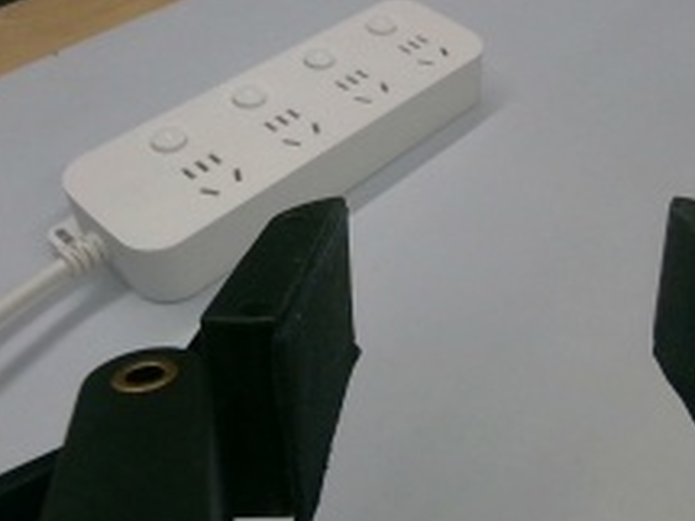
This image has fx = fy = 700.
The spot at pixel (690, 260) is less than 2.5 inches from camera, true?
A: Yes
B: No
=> B
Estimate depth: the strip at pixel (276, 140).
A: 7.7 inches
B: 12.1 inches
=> B
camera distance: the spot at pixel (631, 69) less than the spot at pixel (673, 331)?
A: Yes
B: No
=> B
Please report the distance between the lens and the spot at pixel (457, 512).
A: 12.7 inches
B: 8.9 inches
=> B
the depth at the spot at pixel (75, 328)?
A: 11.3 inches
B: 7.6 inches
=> A
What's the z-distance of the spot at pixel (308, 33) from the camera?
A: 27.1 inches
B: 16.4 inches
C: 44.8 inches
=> B
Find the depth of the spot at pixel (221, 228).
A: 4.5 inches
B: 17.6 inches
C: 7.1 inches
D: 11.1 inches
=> D
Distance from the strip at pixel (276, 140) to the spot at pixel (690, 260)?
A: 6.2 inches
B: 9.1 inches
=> B
